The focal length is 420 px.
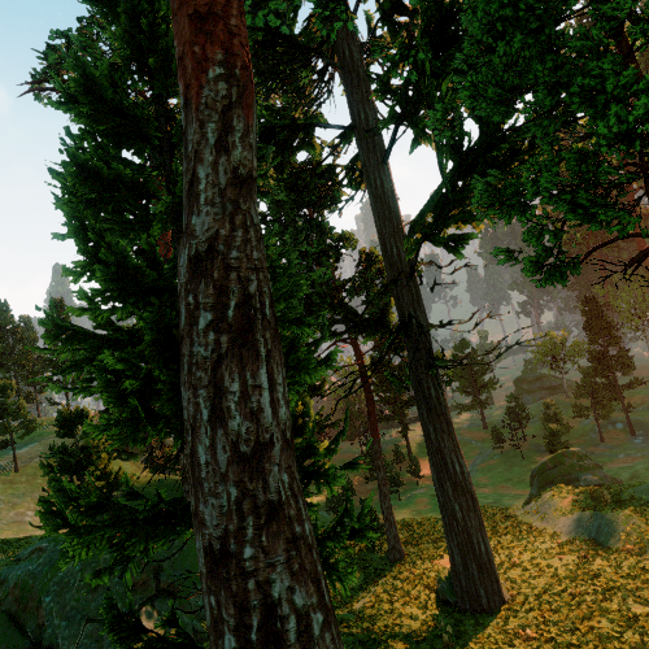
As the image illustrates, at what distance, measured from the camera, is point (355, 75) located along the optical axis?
19649 mm

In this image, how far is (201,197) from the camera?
328cm

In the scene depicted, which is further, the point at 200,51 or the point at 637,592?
the point at 637,592

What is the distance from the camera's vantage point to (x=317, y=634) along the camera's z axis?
294cm

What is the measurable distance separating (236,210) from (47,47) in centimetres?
3505

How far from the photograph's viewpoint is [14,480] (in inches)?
1498

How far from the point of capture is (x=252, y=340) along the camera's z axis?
3.10 metres

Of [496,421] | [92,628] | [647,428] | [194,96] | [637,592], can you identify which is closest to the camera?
[194,96]

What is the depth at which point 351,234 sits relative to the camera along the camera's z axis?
2531cm

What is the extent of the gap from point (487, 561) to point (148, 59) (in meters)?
21.1

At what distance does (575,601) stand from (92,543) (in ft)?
60.9

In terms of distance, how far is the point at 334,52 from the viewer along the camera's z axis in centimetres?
2090

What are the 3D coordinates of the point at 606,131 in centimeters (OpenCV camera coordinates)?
(505, -348, 730)

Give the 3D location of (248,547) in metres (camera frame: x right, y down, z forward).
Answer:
(-0.52, 1.51, 2.93)

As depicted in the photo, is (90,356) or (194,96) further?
(90,356)

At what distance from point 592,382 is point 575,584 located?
37.8m

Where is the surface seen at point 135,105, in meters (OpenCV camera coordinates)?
(-3.21, -3.72, 6.82)

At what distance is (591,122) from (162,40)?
8288 mm

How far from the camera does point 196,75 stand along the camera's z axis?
338cm

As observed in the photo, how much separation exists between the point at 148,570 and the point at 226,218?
49.0 ft

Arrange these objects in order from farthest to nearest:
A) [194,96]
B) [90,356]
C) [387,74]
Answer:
[387,74] > [90,356] > [194,96]

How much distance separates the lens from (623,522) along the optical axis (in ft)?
68.1

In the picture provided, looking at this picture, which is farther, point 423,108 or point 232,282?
point 423,108
